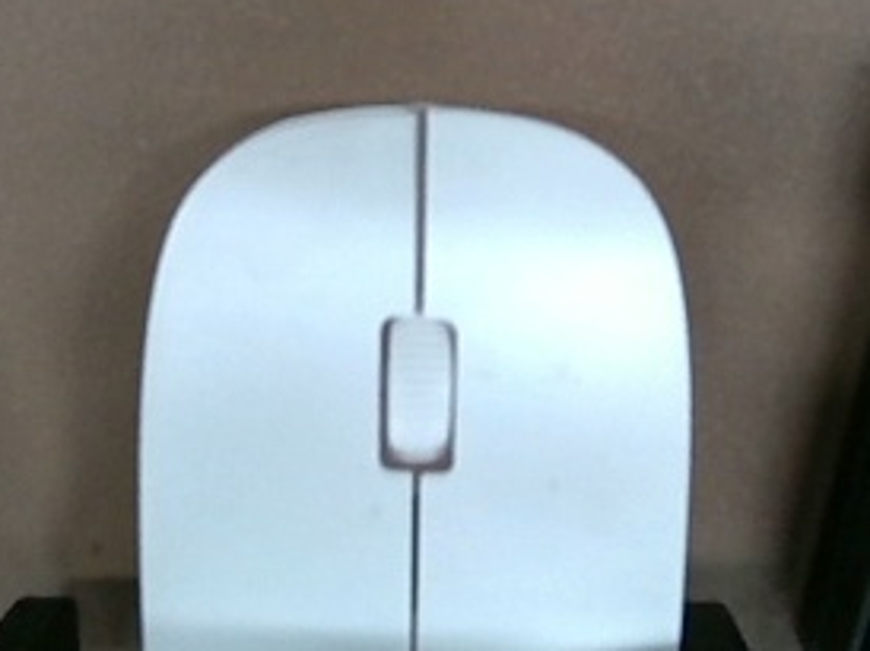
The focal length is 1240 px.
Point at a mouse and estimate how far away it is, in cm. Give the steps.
Pixel: (414, 490)
Edge pixels: (140, 532), (683, 547)
Size in pixels = sqrt((683 - 140)^2 + (547 - 532)^2) = 543 px
Actual size ≈ 5.5 cm
Distance = focal length * actual size / size in pixels = 1240 * 5.5 / 543 = 12.6 cm
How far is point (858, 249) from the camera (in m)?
0.140
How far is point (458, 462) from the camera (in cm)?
12.2
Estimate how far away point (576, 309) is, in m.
0.121
